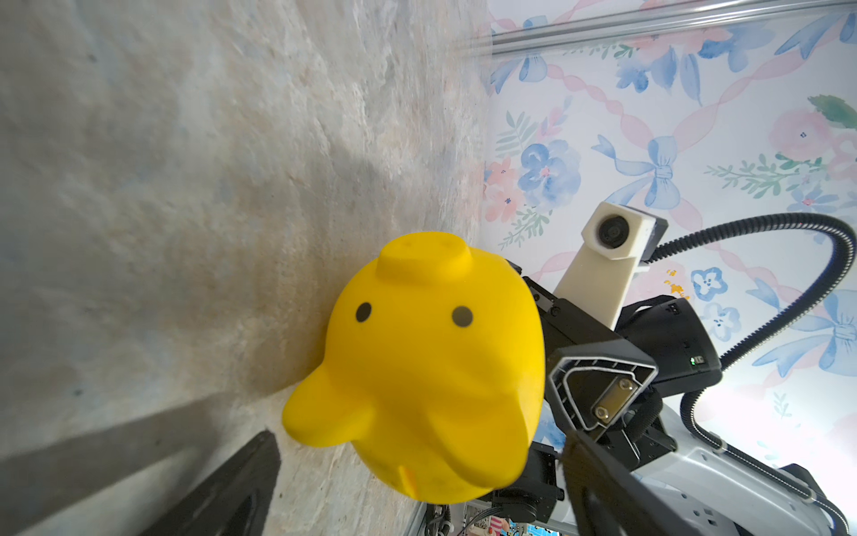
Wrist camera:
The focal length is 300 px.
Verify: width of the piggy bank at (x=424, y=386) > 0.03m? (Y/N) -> Y
